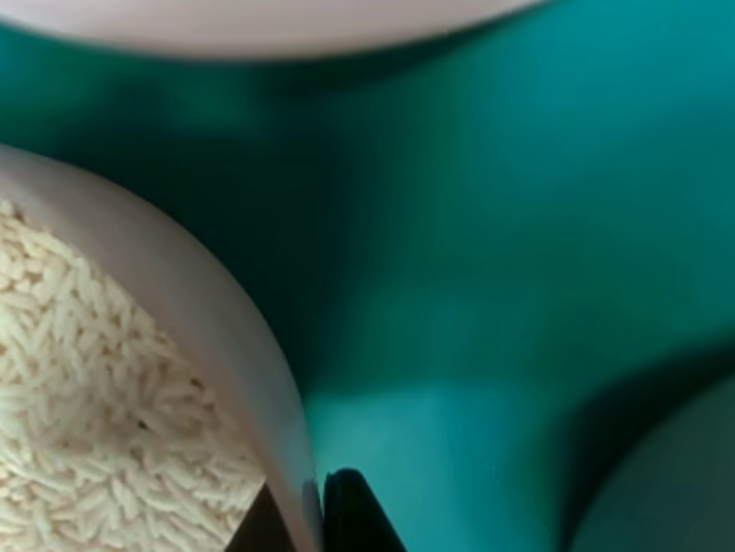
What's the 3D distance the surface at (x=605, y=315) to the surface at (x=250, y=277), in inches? 2.4 in
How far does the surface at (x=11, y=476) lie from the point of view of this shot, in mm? 105 mm
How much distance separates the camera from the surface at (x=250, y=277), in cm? 10.9 cm
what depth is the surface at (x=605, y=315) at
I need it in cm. 11.3 cm
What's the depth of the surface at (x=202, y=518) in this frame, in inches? 4.3 in
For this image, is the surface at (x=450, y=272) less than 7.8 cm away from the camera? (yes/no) No
